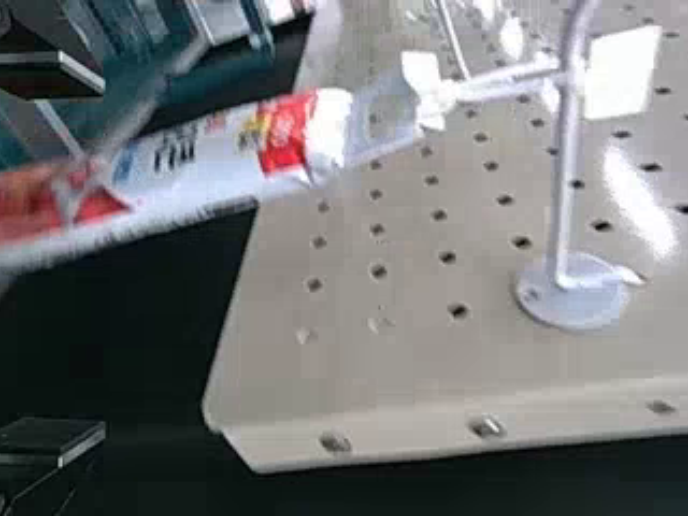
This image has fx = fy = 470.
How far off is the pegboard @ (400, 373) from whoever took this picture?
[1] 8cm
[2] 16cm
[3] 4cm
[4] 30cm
[2] 16cm
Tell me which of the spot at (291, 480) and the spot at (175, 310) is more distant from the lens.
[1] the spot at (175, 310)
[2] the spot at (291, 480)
[1] the spot at (175, 310)
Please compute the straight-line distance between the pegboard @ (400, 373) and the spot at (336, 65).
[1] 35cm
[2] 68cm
[1] 35cm
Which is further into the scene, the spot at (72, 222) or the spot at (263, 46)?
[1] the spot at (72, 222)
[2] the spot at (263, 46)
[2] the spot at (263, 46)
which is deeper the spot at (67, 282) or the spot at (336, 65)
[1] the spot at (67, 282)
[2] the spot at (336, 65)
[2] the spot at (336, 65)
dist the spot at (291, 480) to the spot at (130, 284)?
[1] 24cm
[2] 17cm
[2] 17cm
